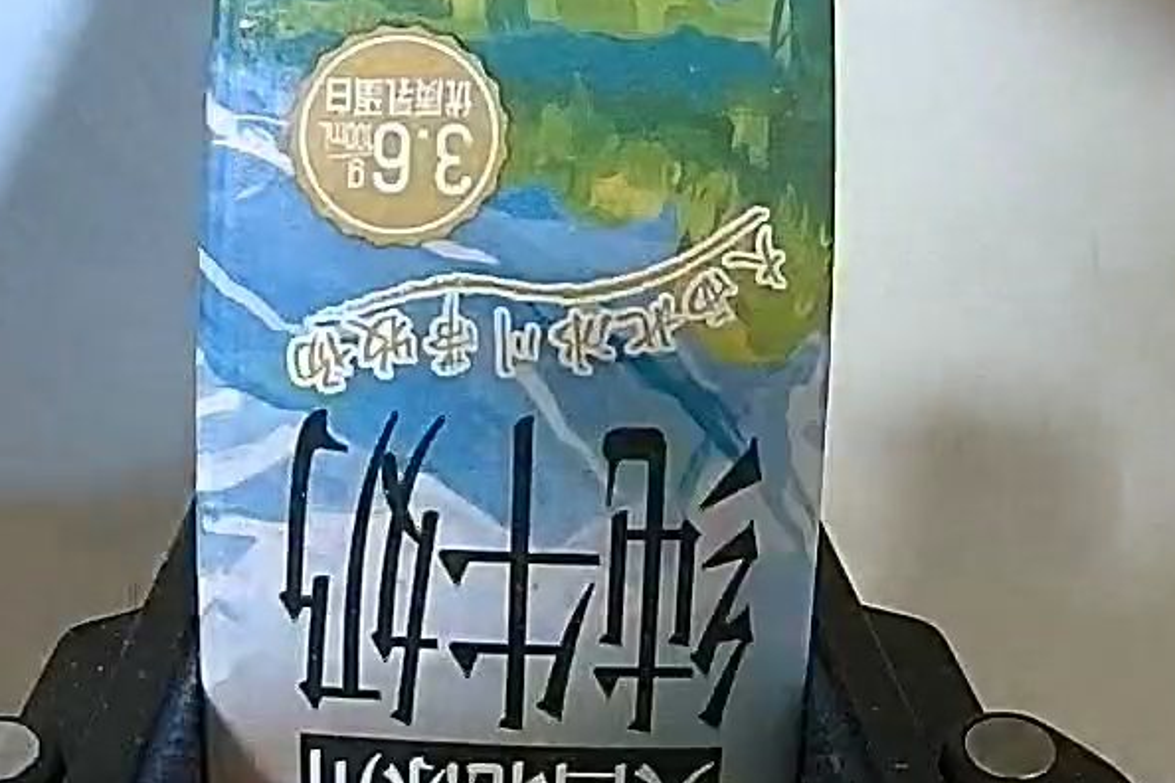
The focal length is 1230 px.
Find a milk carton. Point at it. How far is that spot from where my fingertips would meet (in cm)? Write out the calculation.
Where the fingertips would meet: pixel (499, 555), depth ≈ 12.9 cm
Milk carton: pixel (513, 364), depth ≈ 9.0 cm
Ahead = object depth - fingertip depth = 9.0 - 12.9 = -3.9 cm
Right of the fingertips ≈ 0.1 cm
Down from the fingertips ≈ -2.6 cm
Straight-line distance = sqrt(ahead^2 + right^2 + down^2) = sqrt((-3.9)^2 + 0.1^2 + (-2.6)^2) = 4.7 cm
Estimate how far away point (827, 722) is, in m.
0.086
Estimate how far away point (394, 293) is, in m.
0.089
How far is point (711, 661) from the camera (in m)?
0.089
